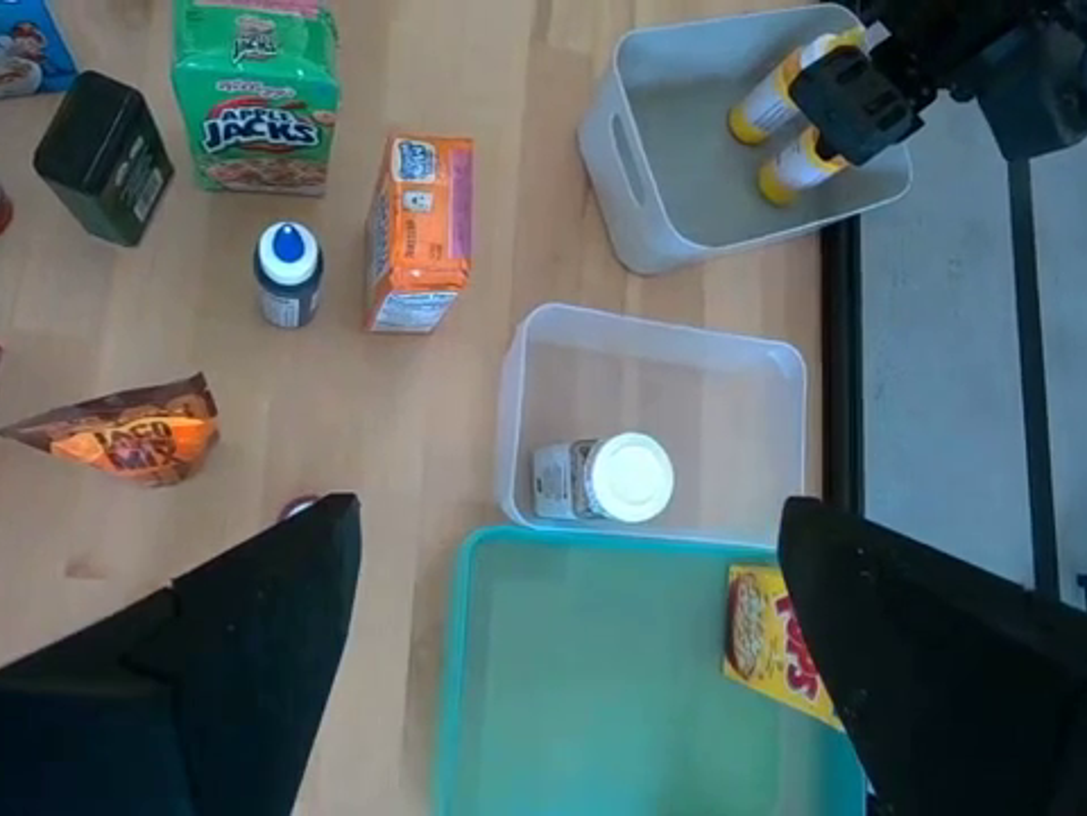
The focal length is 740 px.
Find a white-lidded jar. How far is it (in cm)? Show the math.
Position in the image: (598, 477)
Edges: (603, 440), (603, 517)
Apparent size = 517 − 440 = 77 px
Actual size ≈ 3.8 cm
Depth = focal length × actual size ÷ apparent size = 740 × 3.8 ÷ 77 = 36.5 cm
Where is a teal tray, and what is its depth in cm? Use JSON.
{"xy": [598, 724], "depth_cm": 45.9}
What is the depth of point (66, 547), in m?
0.392
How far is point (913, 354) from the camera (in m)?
1.627
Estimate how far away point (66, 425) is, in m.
0.302
